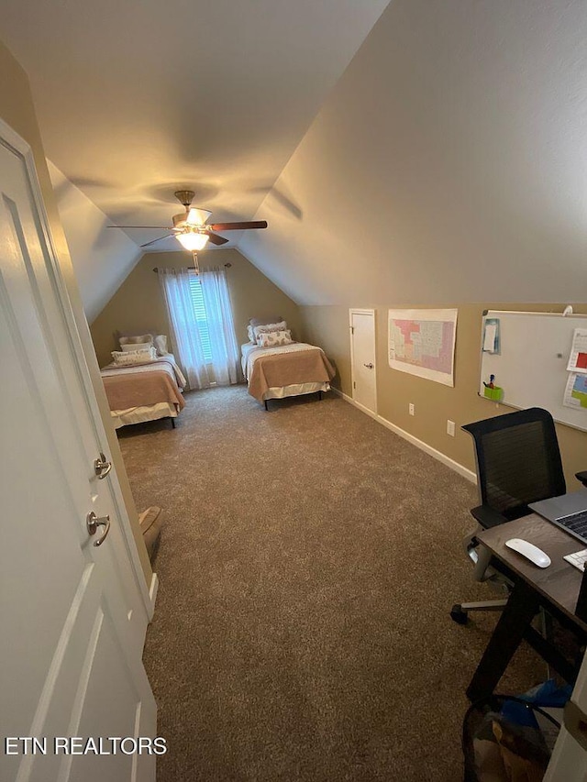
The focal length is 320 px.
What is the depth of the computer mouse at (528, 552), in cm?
94.2
